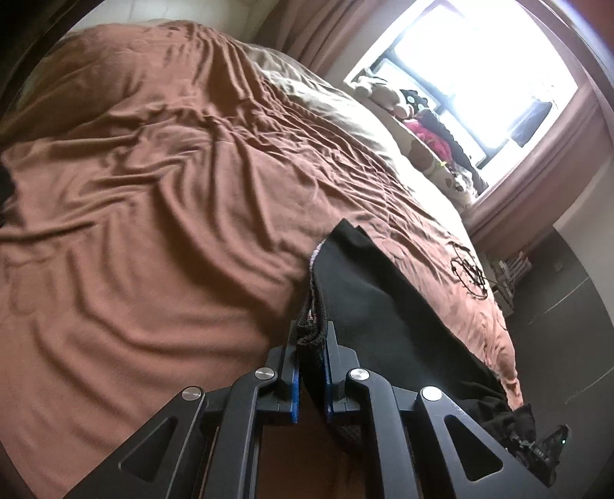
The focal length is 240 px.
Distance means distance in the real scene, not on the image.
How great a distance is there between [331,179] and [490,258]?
1.62m

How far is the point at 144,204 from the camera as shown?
0.21 metres

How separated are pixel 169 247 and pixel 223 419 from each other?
0.20m

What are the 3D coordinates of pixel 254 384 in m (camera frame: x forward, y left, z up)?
(0.071, 0.018, -0.040)

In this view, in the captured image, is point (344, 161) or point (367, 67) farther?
point (367, 67)

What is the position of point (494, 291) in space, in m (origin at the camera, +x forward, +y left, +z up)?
(1.256, -1.295, -0.181)

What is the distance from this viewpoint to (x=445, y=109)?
159.3cm

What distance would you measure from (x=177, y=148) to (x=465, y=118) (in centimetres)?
250.8

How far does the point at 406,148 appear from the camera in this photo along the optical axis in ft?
4.11

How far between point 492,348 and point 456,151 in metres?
1.45

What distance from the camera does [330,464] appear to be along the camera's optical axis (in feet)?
0.51

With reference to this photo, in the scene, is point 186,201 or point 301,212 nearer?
point 186,201

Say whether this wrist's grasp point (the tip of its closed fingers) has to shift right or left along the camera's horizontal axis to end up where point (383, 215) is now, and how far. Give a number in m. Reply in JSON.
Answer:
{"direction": "right", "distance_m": 0.174}

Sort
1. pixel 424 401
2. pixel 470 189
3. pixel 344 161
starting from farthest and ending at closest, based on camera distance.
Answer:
1. pixel 470 189
2. pixel 344 161
3. pixel 424 401

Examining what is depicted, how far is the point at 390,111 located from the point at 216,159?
131.1 centimetres

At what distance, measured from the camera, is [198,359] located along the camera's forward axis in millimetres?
166

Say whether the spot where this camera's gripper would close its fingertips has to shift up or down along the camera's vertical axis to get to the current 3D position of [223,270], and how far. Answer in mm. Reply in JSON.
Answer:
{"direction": "up", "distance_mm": 30}

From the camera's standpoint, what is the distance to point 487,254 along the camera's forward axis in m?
1.44

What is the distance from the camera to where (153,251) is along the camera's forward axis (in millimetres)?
194

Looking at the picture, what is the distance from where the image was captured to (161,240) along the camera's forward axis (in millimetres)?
206

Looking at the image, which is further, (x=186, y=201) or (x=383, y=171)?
(x=383, y=171)

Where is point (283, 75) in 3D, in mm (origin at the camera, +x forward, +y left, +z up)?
(670, 92, 714)

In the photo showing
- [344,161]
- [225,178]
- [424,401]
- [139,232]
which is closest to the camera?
[424,401]

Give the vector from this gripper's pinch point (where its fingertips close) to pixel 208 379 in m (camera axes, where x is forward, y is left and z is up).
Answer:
(0.029, 0.079, -0.056)

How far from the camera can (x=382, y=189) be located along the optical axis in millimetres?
622

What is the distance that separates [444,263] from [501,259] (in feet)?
4.60

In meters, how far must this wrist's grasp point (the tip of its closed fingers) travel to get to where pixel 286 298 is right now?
0.12
